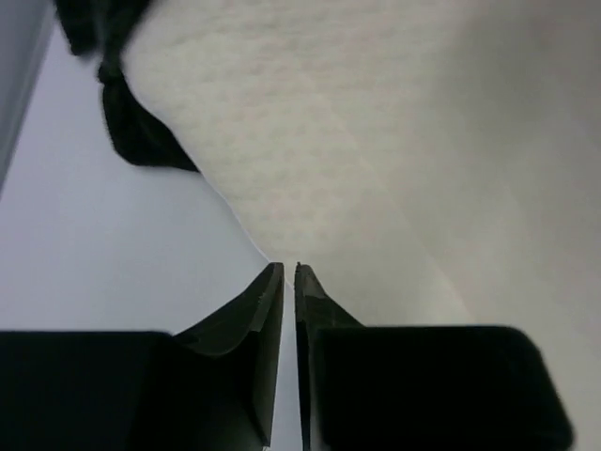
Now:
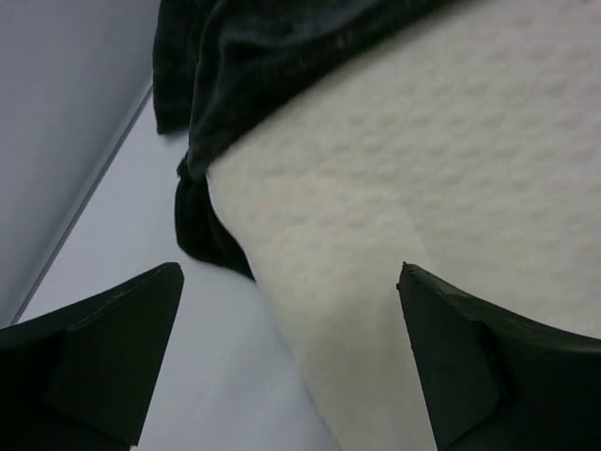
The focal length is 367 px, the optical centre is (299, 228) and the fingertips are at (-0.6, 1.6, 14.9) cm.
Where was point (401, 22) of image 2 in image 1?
out of view
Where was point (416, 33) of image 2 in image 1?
out of view
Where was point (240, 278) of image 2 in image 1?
[184, 174]
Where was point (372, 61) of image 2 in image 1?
out of view
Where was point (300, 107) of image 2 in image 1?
out of view
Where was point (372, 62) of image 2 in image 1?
out of view
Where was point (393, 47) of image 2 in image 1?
out of view
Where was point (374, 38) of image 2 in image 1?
out of view
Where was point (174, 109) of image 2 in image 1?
[82, 23]
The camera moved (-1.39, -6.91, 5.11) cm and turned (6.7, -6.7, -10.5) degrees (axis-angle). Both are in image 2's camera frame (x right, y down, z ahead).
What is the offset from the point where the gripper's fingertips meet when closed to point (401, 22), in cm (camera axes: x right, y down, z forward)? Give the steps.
Match in image 1: out of view, so can't triangulate
Depth ≈ 17.2 cm
Right of the camera = (x - centre x) * depth / focal length = (401 - 299) * 17.2 / 367 = 4.8 cm
Down from the camera = (y - centre y) * depth / focal length = (22 - 228) * 17.2 / 367 = -9.7 cm
Offset = (right, down, depth) - fingertips = (4.8, -9.7, 17.2) - (-0.6, 1.6, 14.9) = (5.4, -11.3, 2.3) cm
If I closed now, would that point be between the fingertips? no
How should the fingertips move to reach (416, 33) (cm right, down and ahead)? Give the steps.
Match in image 1: out of view, so can't triangulate
Depth ≈ 17.3 cm
Right of the camera = (x - centre x) * depth / focal length = (416 - 299) * 17.3 / 367 = 5.5 cm
Down from the camera = (y - centre y) * depth / focal length = (33 - 228) * 17.3 / 367 = -9.2 cm
Offset = (right, down, depth) - fingertips = (5.5, -9.2, 17.3) - (-0.6, 1.6, 14.9) = (6.1, -10.8, 2.4) cm
If I closed now, would that point be between the fingertips? no
